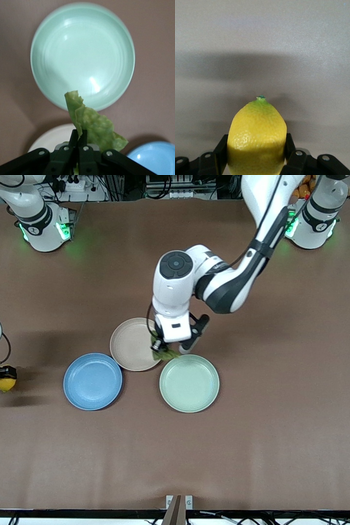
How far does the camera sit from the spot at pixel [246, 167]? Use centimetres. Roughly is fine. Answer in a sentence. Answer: The camera's distance to the spot at pixel [246, 167] comes out to 11 cm.
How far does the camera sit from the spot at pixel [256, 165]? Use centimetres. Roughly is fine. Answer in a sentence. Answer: The camera's distance to the spot at pixel [256, 165] comes out to 11 cm.
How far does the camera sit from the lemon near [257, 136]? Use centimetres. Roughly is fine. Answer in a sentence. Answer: The camera's distance to the lemon near [257, 136] comes out to 11 cm.
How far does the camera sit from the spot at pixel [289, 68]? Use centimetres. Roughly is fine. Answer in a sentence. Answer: The camera's distance to the spot at pixel [289, 68] comes out to 16 cm.
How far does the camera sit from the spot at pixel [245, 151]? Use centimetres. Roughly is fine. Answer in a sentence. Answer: The camera's distance to the spot at pixel [245, 151] comes out to 11 cm.
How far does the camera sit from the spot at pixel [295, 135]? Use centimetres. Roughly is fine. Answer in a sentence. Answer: The camera's distance to the spot at pixel [295, 135] comes out to 18 cm.
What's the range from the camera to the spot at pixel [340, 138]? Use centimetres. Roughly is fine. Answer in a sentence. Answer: The distance between the lens and the spot at pixel [340, 138] is 17 cm.
